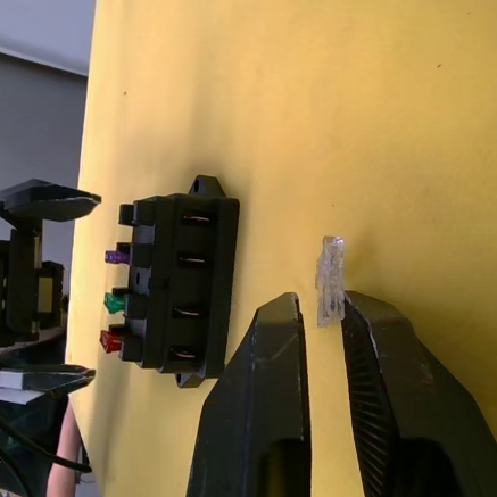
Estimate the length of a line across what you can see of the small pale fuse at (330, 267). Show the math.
Real span ≈ 2.0 cm
Endpoints: (330, 235), (330, 324)
Apparent span = 324 - 235 = 89 px
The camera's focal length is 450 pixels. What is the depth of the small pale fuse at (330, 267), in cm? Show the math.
Distance = focal length * real span / apparent span = 450 * 2.0 / 89 = 10.1 cm
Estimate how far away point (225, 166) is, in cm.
17.8
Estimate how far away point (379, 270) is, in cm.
10.1
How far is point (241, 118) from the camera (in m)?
0.168
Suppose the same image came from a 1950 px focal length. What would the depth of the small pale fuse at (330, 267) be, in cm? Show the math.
Distance = focal length * real span / apparent span = 1950 * 2.0 / 89 = 43.8 cm
